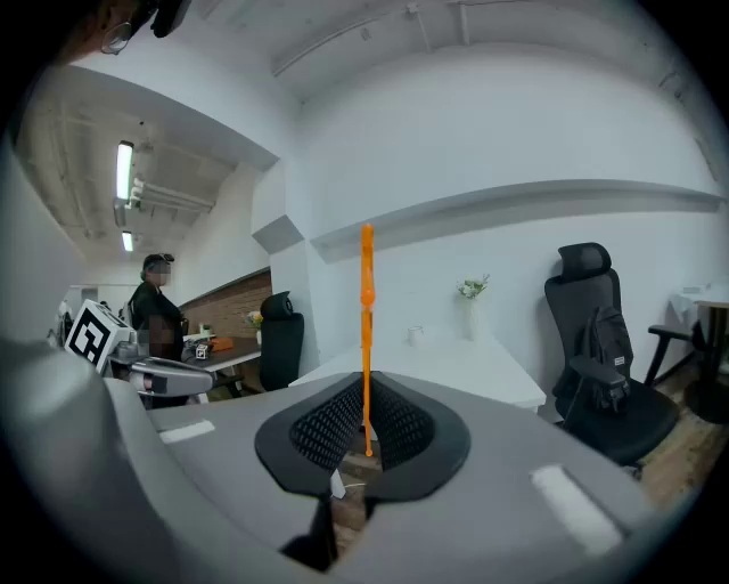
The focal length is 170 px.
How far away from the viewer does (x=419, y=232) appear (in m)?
0.957

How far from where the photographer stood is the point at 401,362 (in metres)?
0.699

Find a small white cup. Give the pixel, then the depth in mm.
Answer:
[418, 337], 844 mm

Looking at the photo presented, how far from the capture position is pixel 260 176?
114.6 centimetres

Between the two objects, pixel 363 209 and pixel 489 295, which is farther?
pixel 363 209

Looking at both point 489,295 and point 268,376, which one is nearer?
point 489,295

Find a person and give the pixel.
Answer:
[154, 302]

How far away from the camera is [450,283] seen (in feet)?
2.915

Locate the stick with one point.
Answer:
(368, 319)

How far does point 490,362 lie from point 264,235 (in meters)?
1.484

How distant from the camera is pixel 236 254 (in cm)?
167.5

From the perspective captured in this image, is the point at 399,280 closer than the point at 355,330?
Yes

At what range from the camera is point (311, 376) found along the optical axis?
65.9cm

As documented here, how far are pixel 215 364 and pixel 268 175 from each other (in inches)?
55.01

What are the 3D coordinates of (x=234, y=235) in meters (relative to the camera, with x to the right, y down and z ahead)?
(-1.597, -0.644, 1.734)

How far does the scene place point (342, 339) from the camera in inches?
46.23

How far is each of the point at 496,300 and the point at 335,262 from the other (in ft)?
3.374

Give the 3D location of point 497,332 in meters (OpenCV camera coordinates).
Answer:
(0.700, 0.234, 0.775)

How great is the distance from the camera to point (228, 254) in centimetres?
177.8

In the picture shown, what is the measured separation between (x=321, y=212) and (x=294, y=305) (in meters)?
0.645
